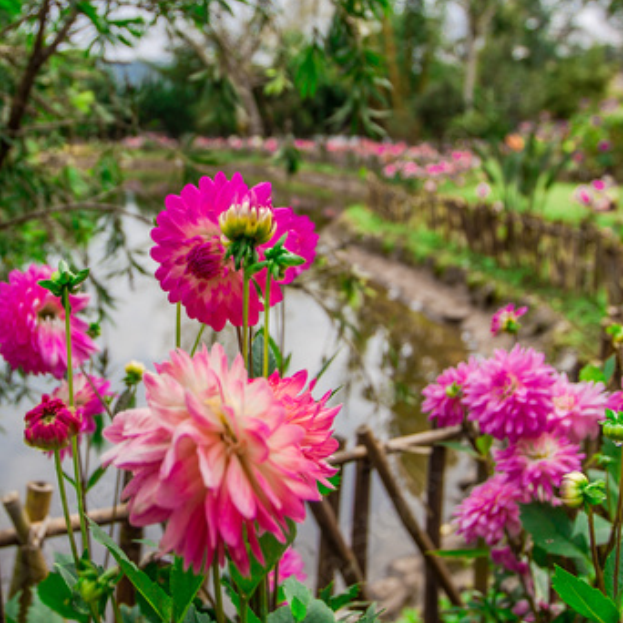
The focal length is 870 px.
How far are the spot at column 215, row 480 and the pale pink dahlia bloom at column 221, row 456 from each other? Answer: 1.8 cm.
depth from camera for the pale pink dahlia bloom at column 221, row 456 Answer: 60.2 cm.
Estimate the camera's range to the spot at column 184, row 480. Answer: 60.4 cm.
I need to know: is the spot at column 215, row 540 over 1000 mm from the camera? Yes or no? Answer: No.
